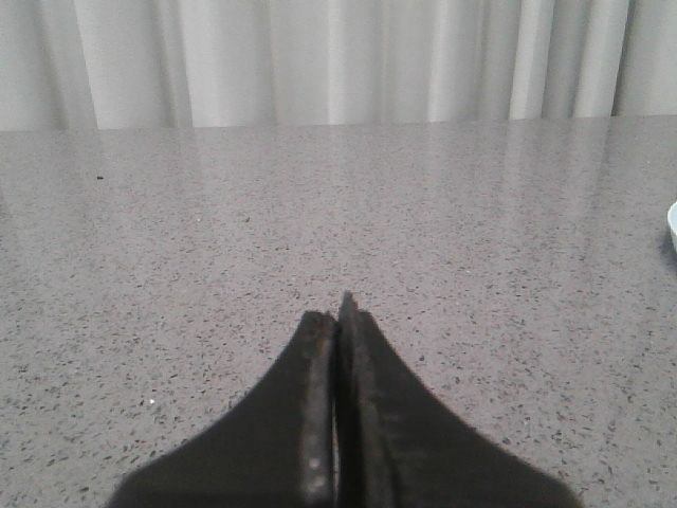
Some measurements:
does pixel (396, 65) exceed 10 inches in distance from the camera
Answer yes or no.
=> yes
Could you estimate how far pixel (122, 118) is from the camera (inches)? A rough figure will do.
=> Estimated at 27 inches.
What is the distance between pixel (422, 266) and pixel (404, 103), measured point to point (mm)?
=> They're about 424 millimeters apart.
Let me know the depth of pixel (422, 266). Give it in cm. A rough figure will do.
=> Estimated at 32 centimeters.
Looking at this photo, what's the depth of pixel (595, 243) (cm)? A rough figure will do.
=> The depth is 34 centimeters.
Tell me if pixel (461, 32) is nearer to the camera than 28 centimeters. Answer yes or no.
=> no
